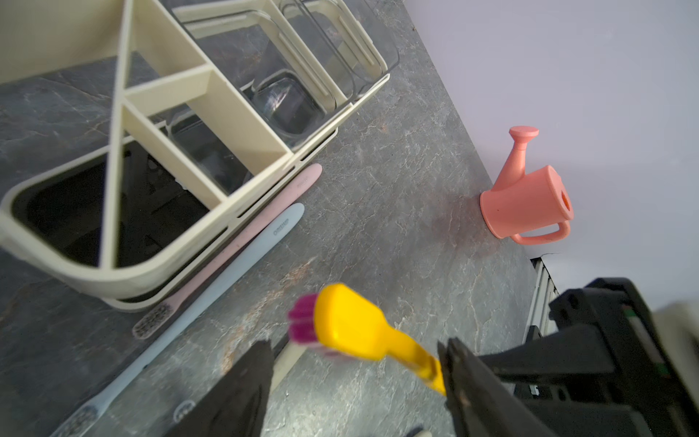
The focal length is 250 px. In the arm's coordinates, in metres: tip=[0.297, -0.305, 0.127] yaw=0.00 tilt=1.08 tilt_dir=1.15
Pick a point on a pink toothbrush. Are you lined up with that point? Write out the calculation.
Pink toothbrush: pixel (264, 215)
Going straight down, the gripper lands at: (258, 352)
Offset right in the picture ≈ -0.013 m (measured in the arm's xy plane; from this camera angle, the point appears right of the landing spot)
Offset up in the picture ≈ 0.094 m
Picture right, in the arm's axes = (cos(yaw), sin(yaw)) = (cos(0.00), sin(0.00)) = (1.000, 0.000)
Picture up, in the arm's axes = (-sin(yaw), cos(yaw)) = (0.000, 1.000)
Move = offset right × picture right + offset up × picture up = -0.013 × (1.000, 0.000) + 0.094 × (0.000, 1.000) = (-0.013, 0.094) m
Goal = tip + move = (0.297, -0.305) + (-0.013, 0.094) = (0.284, -0.211) m
Distance to move = √((-0.013)² + 0.094²) = 0.095 m
Lined up (within 0.02 m)? 0.095 ≥ 0.02, so no
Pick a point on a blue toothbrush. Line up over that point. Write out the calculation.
Blue toothbrush: pixel (243, 264)
Going straight down, the gripper lands at: (258, 352)
Offset right in the picture ≈ -0.022 m
Offset up in the picture ≈ 0.054 m
Picture right, in the arm's axes = (cos(yaw), sin(yaw)) = (cos(0.00), sin(0.00)) = (1.000, 0.000)
Picture up, in the arm's axes = (-sin(yaw), cos(yaw)) = (0.000, 1.000)
Move = offset right × picture right + offset up × picture up = -0.022 × (1.000, 0.000) + 0.054 × (0.000, 1.000) = (-0.022, 0.054) m
Goal = tip + move = (0.297, -0.305) + (-0.022, 0.054) = (0.275, -0.251) m
Distance to move = √((-0.022)² + 0.054²) = 0.058 m
Lined up to begin with (within 0.02 m)? 0.058 ≥ 0.02, so no
